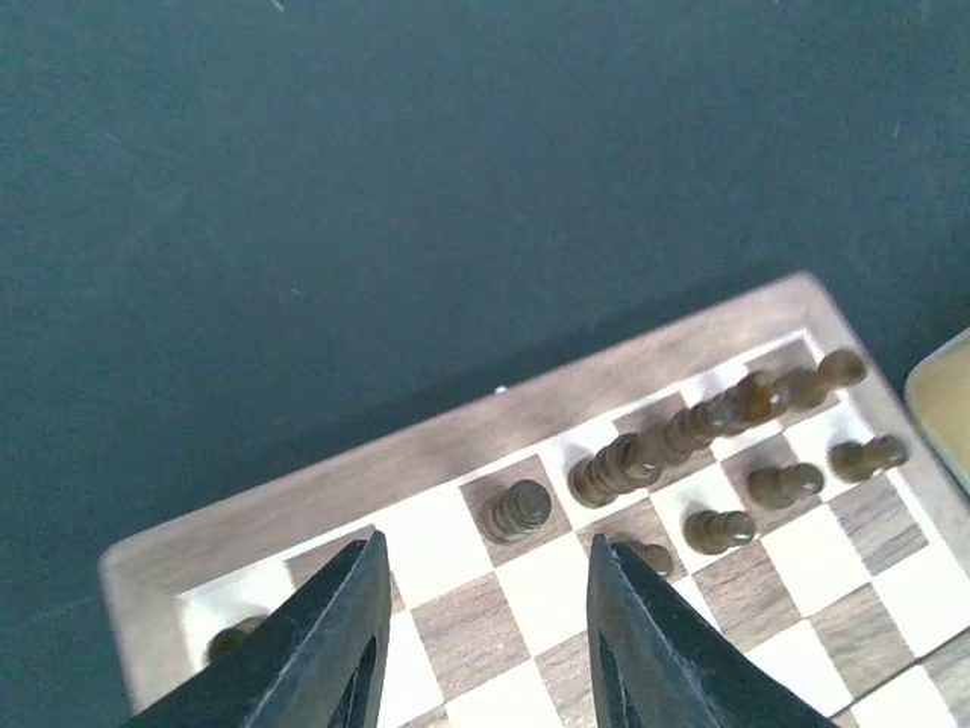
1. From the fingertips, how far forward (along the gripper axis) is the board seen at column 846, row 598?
About 8.1 centimeters.
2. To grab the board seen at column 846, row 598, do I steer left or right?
The board seen at column 846, row 598? right.
